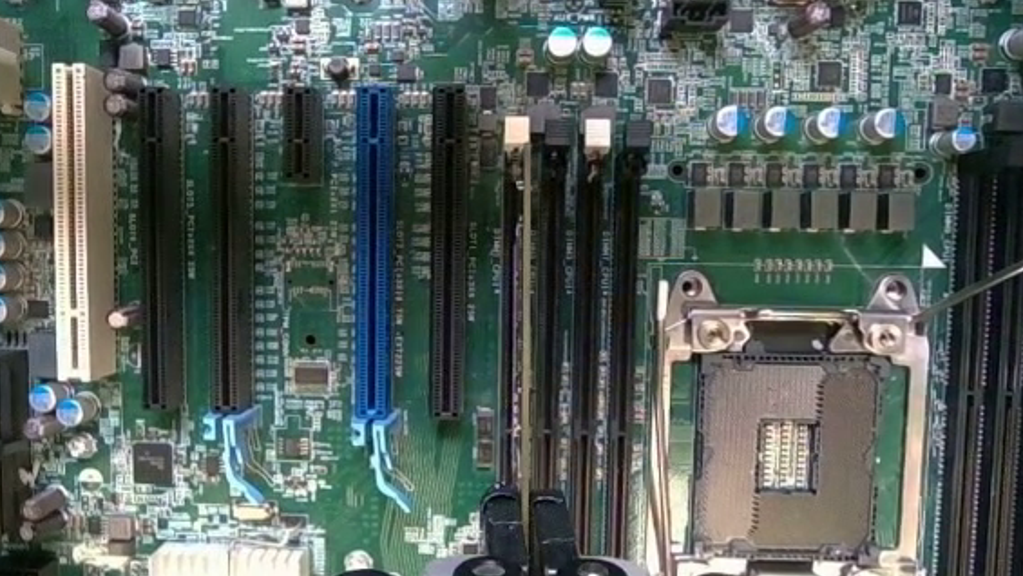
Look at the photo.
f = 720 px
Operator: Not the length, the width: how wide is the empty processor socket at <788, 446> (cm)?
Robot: The empty processor socket at <788, 446>: about 4.8 cm.
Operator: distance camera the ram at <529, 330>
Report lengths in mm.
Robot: 197 mm from the camera.
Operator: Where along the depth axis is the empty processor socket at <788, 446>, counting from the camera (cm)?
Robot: I'd say 19.8 cm.
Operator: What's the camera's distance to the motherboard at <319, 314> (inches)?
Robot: That's 8.0 in.
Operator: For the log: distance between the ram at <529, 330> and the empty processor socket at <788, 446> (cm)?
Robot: The distance is about 7.9 cm.
